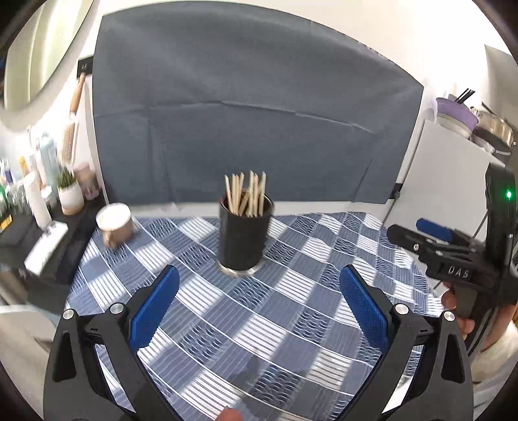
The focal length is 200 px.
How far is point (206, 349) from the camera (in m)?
0.276
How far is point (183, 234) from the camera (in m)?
0.504
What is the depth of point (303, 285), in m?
0.428
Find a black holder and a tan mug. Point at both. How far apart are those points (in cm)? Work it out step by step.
Black holder: at (242, 234), depth: about 36.2 cm
Tan mug: at (114, 220), depth: about 40.5 cm
Gap across the image: about 33.3 cm
Depth gap = 40.5 - 36.2 = 4.3 cm
Distance = sqrt(gap across the image^2 + depth gap^2) = sqrt(33.3^2 + 4.3^2) = 33.6 cm
